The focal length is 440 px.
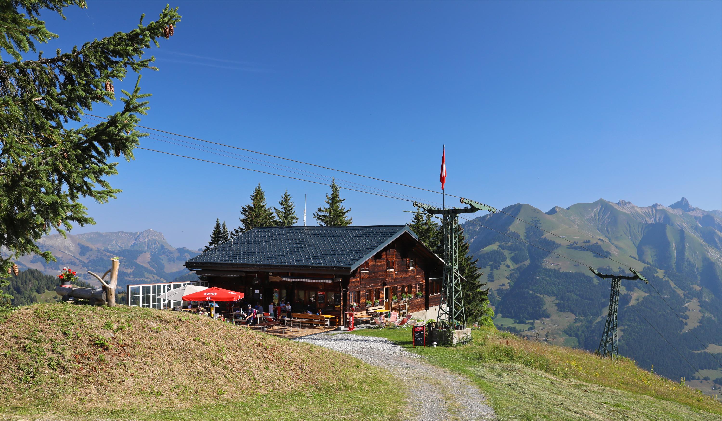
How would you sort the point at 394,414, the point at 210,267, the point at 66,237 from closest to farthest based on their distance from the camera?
the point at 66,237
the point at 394,414
the point at 210,267

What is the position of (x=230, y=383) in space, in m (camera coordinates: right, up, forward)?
(-3.48, -4.59, 11.73)

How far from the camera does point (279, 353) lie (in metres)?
14.3

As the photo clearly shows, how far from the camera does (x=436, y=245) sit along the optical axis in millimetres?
56812

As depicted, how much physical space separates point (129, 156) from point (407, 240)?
26539 mm

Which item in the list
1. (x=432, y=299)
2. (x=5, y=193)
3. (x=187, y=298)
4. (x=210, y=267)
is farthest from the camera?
(x=432, y=299)

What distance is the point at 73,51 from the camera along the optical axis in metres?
9.16

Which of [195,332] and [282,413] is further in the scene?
[195,332]

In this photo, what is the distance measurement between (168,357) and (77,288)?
501 cm

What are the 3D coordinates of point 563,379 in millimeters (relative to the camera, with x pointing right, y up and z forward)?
(7793, -6499, 17000)

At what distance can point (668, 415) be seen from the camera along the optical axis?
1427 cm

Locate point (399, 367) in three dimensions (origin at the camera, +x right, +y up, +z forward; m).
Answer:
(1.45, -5.91, 16.62)

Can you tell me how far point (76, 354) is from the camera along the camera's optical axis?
1050 cm

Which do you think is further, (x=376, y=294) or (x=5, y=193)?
(x=376, y=294)

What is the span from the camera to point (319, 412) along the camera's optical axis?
10555mm

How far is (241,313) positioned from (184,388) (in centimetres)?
1374

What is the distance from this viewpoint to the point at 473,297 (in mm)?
52938

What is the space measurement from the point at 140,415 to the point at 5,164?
17.9 feet

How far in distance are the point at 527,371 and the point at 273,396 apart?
34.4 ft

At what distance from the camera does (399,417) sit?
1045 centimetres

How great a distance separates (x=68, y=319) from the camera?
38.5 ft

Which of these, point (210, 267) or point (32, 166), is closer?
point (32, 166)

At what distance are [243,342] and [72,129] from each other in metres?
8.40
